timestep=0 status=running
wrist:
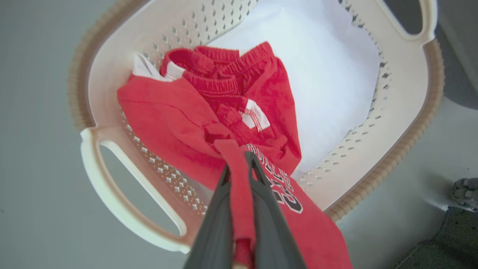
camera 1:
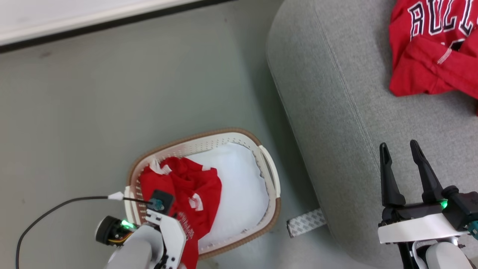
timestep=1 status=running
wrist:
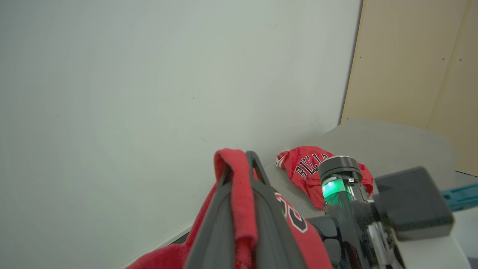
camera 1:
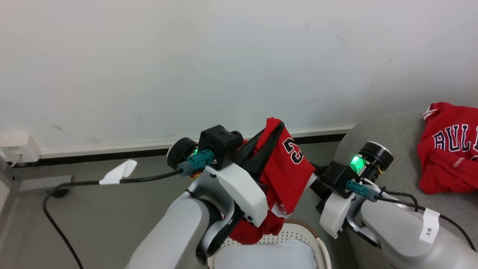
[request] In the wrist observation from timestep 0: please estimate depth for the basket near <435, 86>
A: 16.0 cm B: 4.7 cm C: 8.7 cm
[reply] A
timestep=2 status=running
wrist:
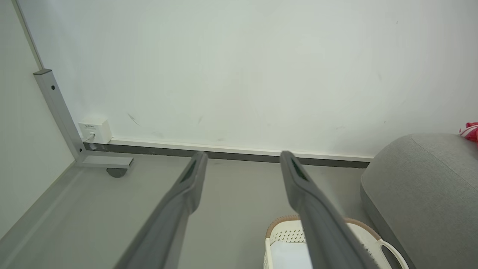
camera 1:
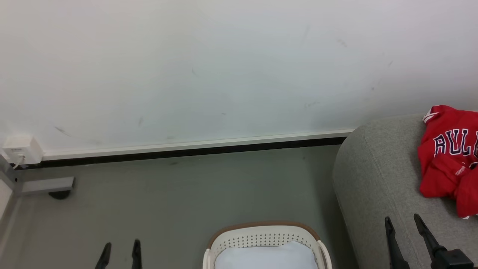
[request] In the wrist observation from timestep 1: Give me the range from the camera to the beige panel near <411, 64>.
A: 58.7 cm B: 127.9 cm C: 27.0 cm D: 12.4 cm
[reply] B
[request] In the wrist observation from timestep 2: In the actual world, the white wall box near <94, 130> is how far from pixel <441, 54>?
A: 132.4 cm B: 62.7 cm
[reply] A
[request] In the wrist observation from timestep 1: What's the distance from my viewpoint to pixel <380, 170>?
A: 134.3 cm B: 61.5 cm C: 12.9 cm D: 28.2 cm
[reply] B
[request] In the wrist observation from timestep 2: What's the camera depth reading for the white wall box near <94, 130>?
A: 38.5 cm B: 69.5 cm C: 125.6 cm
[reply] B
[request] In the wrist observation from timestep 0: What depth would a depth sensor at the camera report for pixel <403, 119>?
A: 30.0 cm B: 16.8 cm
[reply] B
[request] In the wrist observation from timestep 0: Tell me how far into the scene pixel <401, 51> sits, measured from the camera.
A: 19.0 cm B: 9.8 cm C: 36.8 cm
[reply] A
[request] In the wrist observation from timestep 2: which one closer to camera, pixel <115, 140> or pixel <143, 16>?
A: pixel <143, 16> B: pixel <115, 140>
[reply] A
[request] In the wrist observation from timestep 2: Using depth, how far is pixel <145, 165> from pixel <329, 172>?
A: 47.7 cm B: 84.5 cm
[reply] B
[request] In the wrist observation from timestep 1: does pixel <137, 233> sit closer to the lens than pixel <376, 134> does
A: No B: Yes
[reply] B
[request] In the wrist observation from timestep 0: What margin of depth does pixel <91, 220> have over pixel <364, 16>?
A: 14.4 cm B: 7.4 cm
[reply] B
